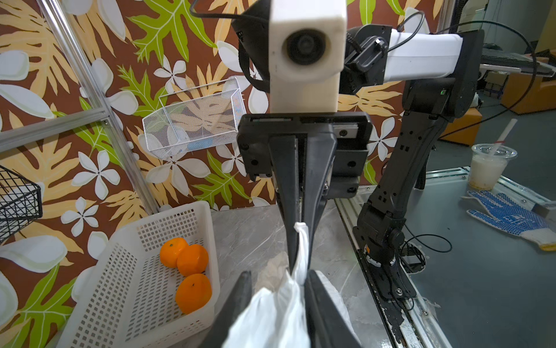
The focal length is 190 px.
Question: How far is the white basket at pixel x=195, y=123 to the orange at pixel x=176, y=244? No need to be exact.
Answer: 36 cm.

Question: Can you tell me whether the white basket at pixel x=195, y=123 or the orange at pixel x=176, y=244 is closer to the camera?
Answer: The orange.

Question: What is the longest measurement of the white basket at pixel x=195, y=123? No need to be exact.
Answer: 29 cm.

